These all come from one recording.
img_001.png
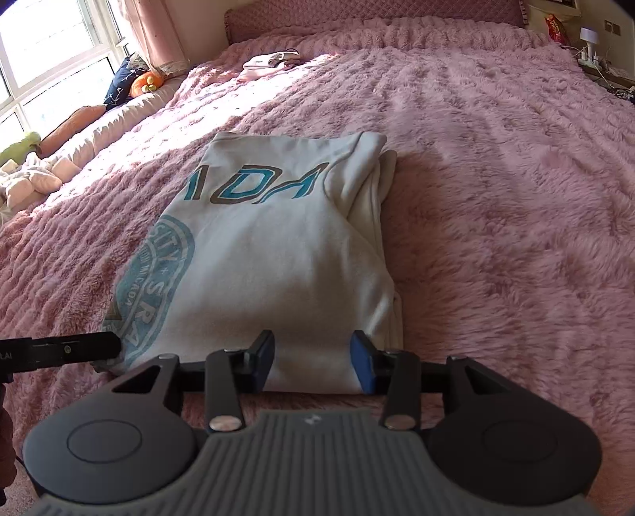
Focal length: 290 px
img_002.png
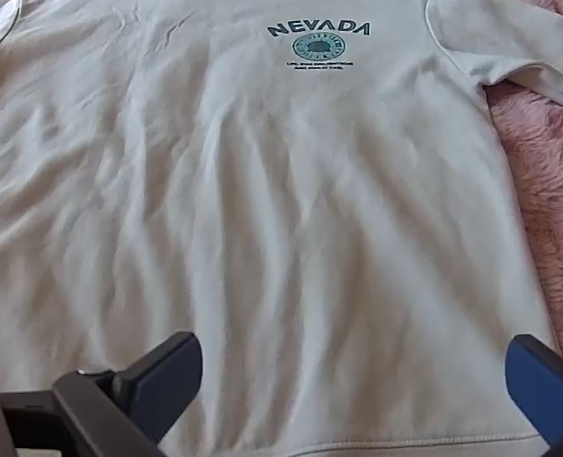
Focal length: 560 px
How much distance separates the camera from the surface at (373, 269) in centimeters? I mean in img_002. 35.2
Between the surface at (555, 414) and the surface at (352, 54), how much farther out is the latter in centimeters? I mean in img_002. 40.0
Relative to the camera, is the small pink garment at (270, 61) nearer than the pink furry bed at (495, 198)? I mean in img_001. No.
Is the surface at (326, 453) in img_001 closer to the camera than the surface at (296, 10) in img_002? Yes.
